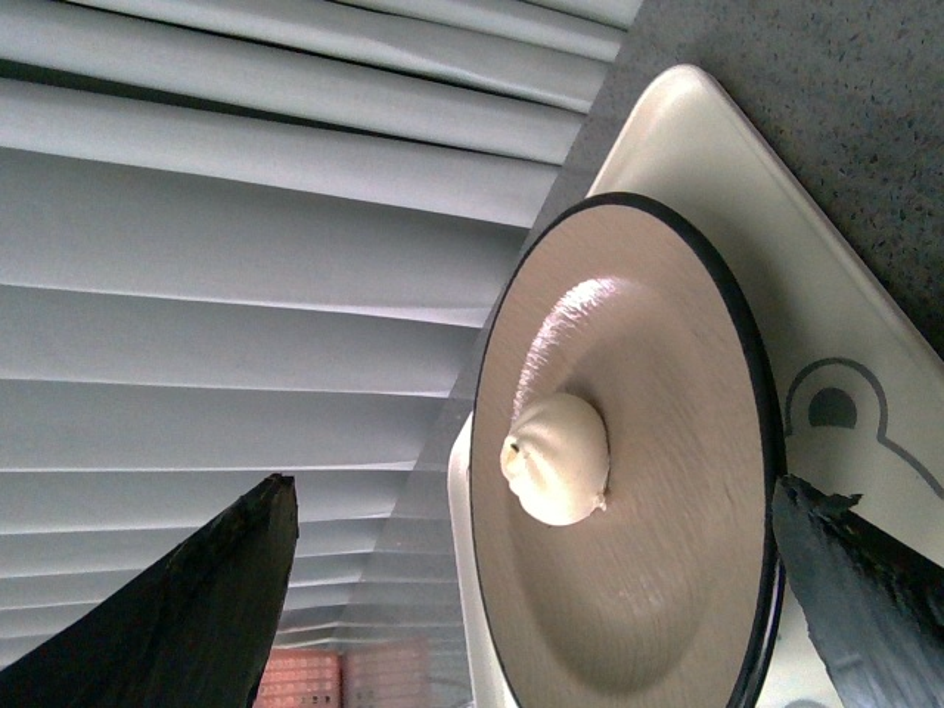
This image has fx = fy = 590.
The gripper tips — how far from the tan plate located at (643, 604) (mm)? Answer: 144
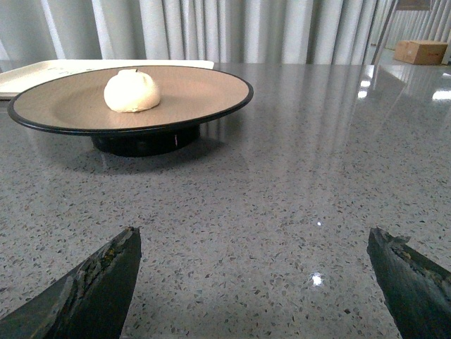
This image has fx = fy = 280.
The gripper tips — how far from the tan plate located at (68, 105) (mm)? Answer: 262
